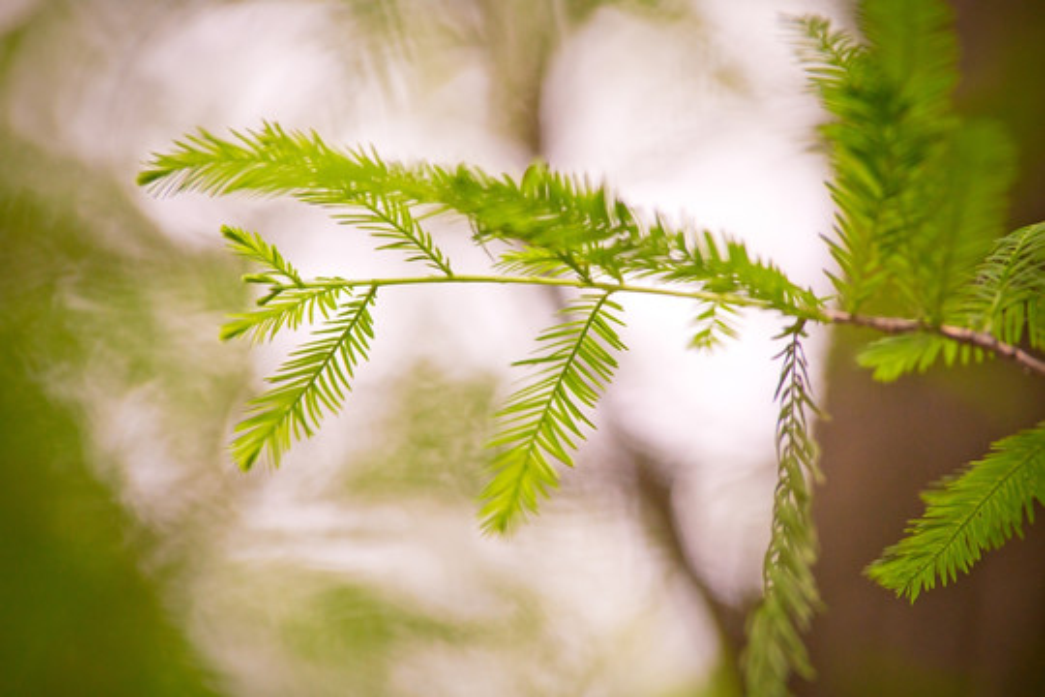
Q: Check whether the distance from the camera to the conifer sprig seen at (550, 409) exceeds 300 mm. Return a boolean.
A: False
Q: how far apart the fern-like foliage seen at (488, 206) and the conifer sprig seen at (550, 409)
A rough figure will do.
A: 57 mm
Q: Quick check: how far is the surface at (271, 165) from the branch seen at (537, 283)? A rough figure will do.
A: 74 mm
